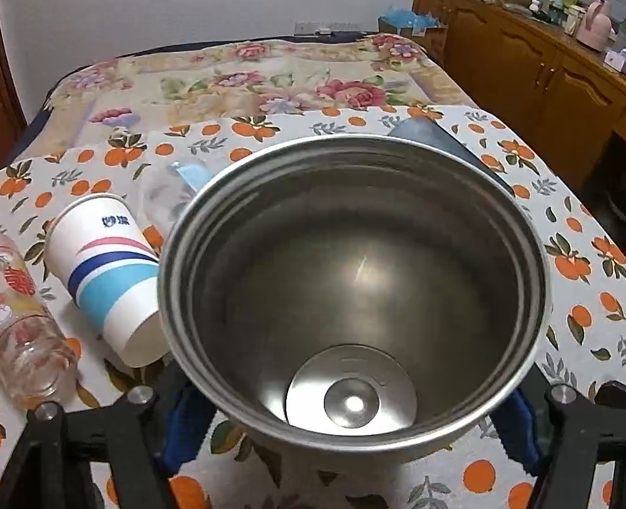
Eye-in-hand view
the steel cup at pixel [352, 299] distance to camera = 14.2 cm.
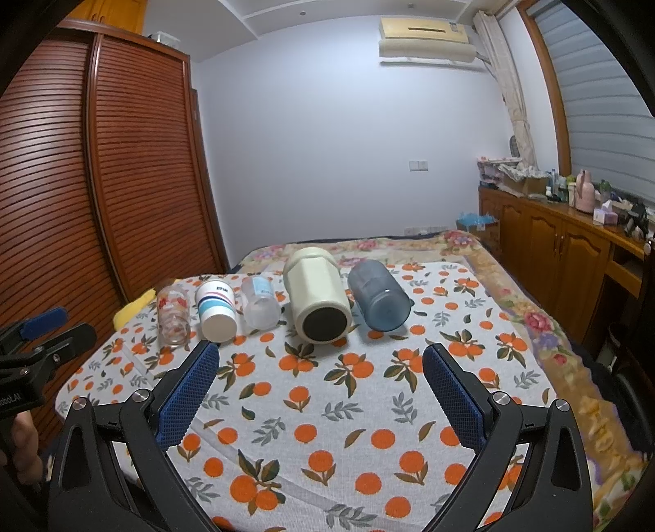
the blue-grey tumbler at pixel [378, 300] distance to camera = 29.3 cm.
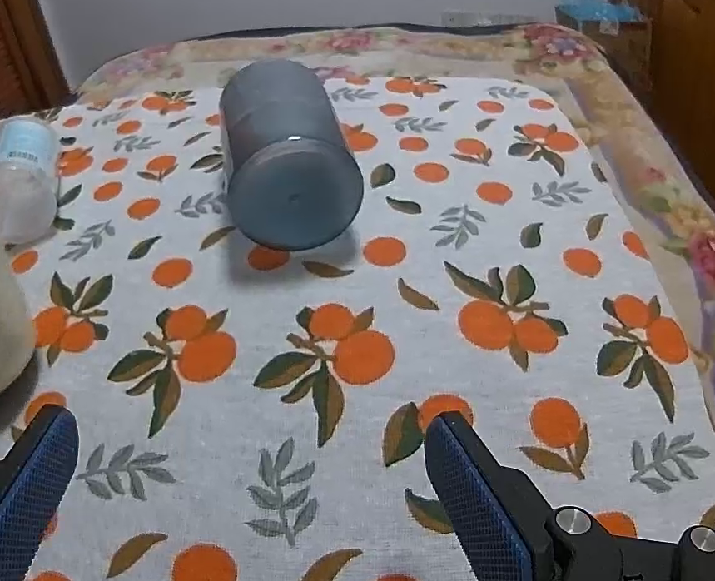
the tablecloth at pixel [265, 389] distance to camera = 19.2 cm.
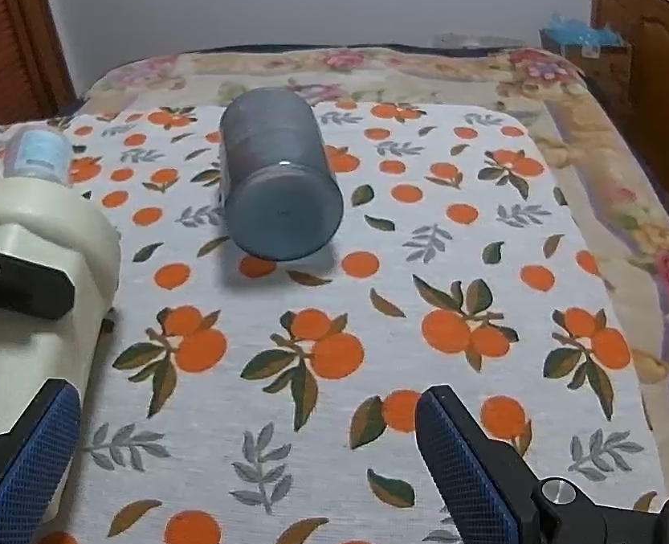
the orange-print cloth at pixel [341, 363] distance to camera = 22.1 cm.
